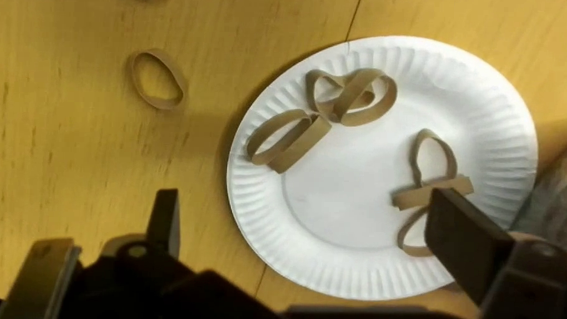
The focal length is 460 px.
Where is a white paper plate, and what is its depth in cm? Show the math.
Pixel: (343, 200)
Endpoints: (271, 268), (486, 62)
Size in the image = sqrt((486 - 271)**2 + (268 - 62)**2) = 298 px
Real size ~ 23.3 cm
Distance from the camera = focal length * real size / size in the image = 460 * 23.3 / 298 = 36.0 cm
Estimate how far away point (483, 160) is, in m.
0.343
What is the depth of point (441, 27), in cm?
30.8
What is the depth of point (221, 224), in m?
0.411
